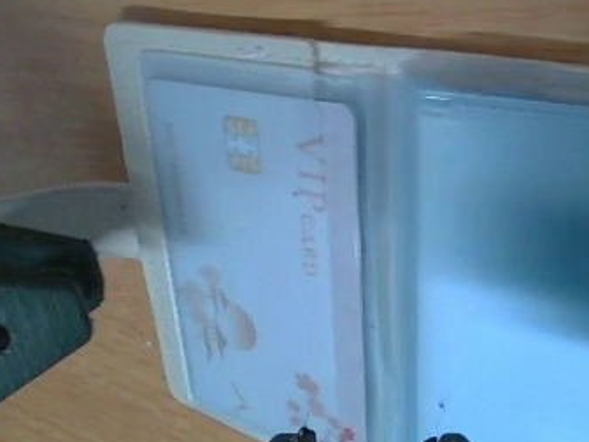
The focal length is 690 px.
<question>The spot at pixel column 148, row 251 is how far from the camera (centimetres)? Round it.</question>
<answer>18 centimetres</answer>
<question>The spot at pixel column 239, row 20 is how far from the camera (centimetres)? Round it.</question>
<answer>14 centimetres</answer>
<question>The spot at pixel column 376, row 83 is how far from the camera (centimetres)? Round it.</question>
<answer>12 centimetres</answer>
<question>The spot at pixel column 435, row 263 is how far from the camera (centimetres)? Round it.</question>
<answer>12 centimetres</answer>
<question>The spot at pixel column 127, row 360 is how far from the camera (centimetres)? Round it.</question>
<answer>22 centimetres</answer>
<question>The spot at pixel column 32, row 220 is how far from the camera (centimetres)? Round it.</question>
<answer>20 centimetres</answer>
